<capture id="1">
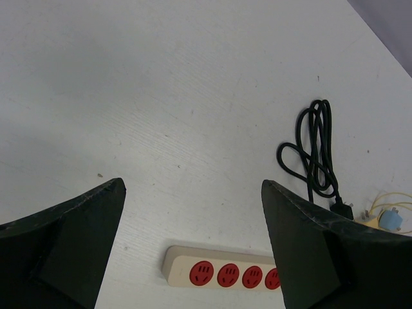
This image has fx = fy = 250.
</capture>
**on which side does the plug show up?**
Right.

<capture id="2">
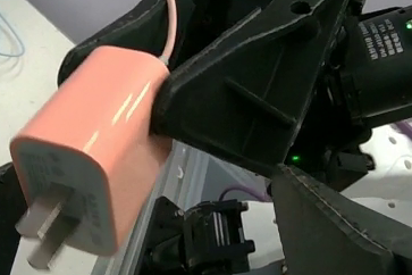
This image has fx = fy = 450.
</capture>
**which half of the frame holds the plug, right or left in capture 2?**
Left.

